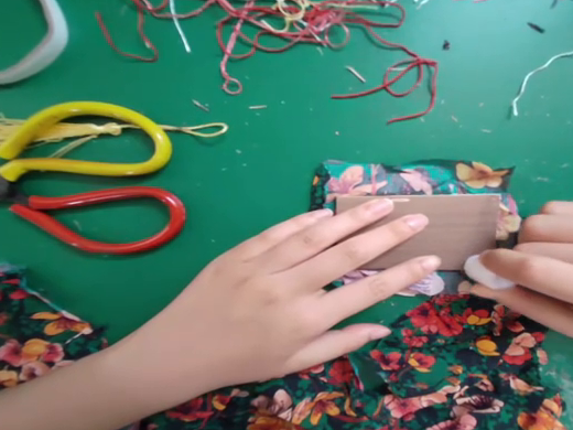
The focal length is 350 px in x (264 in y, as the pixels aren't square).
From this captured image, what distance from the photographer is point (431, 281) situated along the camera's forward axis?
18.7cm

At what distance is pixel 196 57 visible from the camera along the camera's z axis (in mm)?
191

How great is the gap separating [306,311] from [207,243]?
80mm

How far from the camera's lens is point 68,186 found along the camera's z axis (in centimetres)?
21.3

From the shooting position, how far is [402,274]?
0.173 meters

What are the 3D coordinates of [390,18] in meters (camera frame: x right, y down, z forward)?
(0.051, -0.124, 0.172)

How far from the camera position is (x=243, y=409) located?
0.216 m

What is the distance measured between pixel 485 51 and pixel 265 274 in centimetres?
18.1

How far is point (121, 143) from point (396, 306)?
19.4cm

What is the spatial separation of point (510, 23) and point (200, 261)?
22.8 centimetres

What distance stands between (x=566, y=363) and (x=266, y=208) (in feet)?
0.717

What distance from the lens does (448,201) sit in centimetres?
17.7

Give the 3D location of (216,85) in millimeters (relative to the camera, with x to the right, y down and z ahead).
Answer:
(-33, -86, 192)

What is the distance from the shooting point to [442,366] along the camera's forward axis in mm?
183

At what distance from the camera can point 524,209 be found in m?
0.174

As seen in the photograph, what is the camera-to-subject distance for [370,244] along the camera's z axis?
0.164m

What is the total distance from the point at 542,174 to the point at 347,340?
0.518ft

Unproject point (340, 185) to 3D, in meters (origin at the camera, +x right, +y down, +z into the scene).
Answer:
(0.030, -0.021, 0.188)
